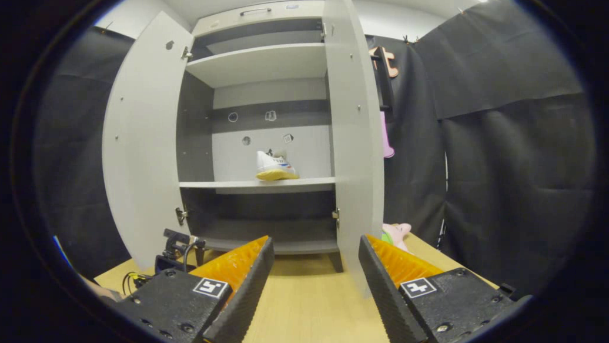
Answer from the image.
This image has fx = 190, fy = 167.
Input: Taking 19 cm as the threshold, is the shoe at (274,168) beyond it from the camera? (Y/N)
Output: Y
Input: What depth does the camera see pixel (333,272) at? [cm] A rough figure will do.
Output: 50 cm
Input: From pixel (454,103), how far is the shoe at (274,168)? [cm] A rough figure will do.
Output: 108 cm
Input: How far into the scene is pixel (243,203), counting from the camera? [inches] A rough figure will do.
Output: 30 in
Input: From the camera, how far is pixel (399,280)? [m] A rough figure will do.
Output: 0.08 m
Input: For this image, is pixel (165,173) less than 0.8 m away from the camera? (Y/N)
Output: Y
